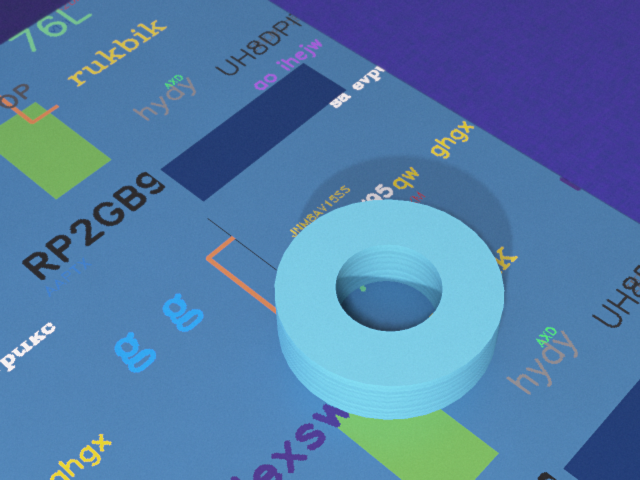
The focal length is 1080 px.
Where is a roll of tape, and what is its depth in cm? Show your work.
Position in the image: (386, 359)
Edges: (276, 310), (502, 310)
Apparent size = 502 - 276 = 226 px
Actual size: about 6.6 cm
Distance = focal length * actual size / apparent size = 1080 * 6.6 / 226 = 31.5 cm
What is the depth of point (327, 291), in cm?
32.2
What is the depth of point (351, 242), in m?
0.33
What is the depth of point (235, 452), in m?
0.31
